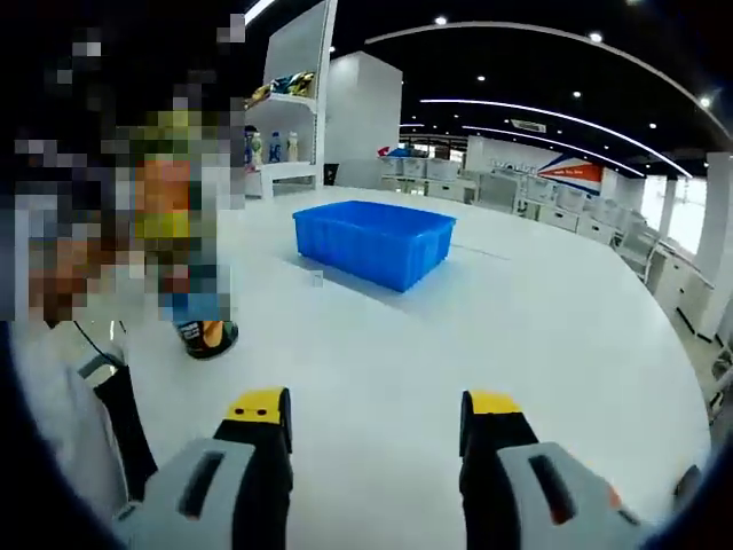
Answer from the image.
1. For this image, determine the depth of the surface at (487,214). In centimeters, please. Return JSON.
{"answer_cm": 84.1}
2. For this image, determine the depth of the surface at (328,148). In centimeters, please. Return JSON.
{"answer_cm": 272.8}
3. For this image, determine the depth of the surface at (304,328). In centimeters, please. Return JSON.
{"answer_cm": 23.8}
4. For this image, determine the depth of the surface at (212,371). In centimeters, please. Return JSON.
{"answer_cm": 16.8}
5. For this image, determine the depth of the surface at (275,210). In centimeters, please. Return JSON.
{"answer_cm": 76.0}
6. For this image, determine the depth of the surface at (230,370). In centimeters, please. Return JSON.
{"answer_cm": 17.4}
